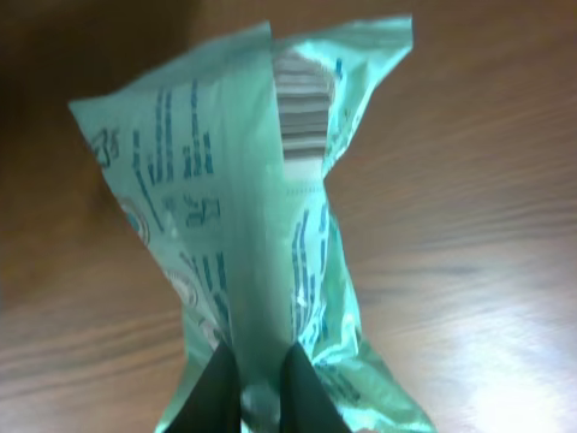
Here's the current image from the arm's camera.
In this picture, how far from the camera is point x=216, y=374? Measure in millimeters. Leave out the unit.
73
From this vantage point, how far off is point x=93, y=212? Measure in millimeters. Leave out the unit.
181
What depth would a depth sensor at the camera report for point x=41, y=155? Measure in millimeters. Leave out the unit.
176
